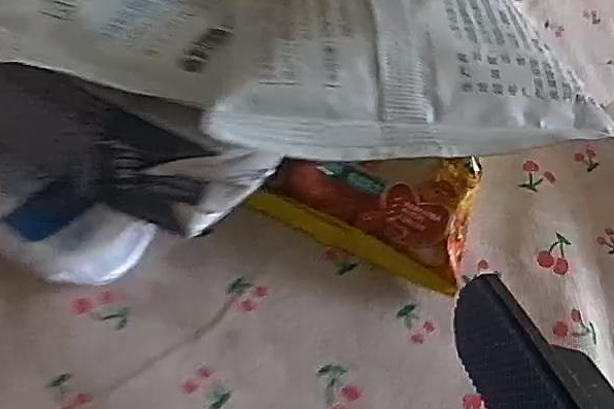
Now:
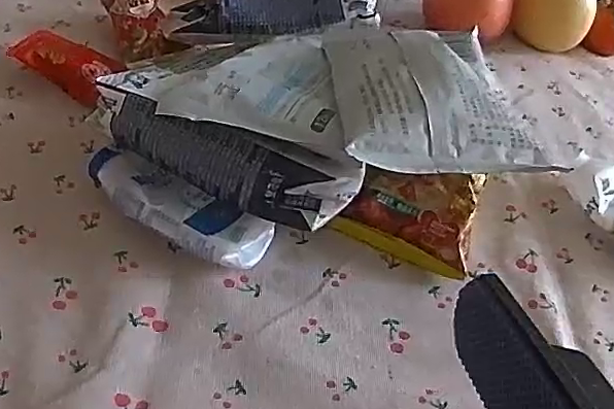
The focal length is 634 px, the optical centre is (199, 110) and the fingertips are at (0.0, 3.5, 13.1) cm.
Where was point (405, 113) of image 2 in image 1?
[335, 38]
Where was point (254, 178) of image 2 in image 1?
[93, 153]
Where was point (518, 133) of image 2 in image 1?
[546, 68]
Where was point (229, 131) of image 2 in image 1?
[47, 77]
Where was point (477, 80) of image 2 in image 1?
out of view
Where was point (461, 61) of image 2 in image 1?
out of view
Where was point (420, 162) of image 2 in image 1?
[358, 135]
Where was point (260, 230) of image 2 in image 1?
[119, 227]
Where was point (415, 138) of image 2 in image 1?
[350, 87]
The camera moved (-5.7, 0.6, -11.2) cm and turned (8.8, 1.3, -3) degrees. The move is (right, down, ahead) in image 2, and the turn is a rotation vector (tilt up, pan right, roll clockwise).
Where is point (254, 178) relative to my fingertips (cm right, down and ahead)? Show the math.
In image 1: (93, 153)
Lens distortion: small
With the camera's turn undone = (93, 153) rotated by (-8.8, -1.3, 3) degrees = (71, 247)
Parallax in x = 71 - 254 = -183 px
Pixels from centre = 71 - 199 = -128 px
Depth = (focal length × move right - pixels from centre × move ahead) / parallax = (634 × (-5.7) - (-128) × (-11.2)) / (-183) = (-3613.8 - 1433.6) / (-183) = -5047.4 / (-183) = 27.6 cm
Right of the camera = (x - centre x) × depth / focal length = (254 - 199) × 27.6 / 634 = 2.4 cm
Down from the camera = (y - centre y) × depth / focal length = (178 - 110) × 27.6 / 634 = 3.0 cm
From the fingertips = (right, down, depth) - fingertips = (2.4, 3.0, 27.6) - (0.0, 3.5, 13.1) = (2.4, -0.5, 14.5) cm
Would closing now pinch that exact spot? no
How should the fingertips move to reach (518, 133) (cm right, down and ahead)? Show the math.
In image 1: (546, 68)
Lens distortion: large, but it has little effect on this depth
With the camera's turn undone = (546, 68) rotated by (-8.8, -1.3, 3) degrees = (528, 183)
Parallax in y = 183 - 133 = 50 px
Pixels from centre = 183 - 110 = 73 px
Depth = (focal length × move down - pixels from centre × move ahead) / parallax = (634 × 0.6 - 73 × (-11.2)) / 50 = (380.4 - (-817.6)) / 50 = 1198 / 50 = 24.0 cm
Right of the camera ≈ 13.3 cm
Down from the camera ≈ 1.0 cm
From the fingertips = (right, down, depth) - fingertips = (13.3, 1.0, 24.0) - (0.0, 3.5, 13.1) = (13.3, -2.5, 10.9) cm
Would closing now pinch that exact spot? no
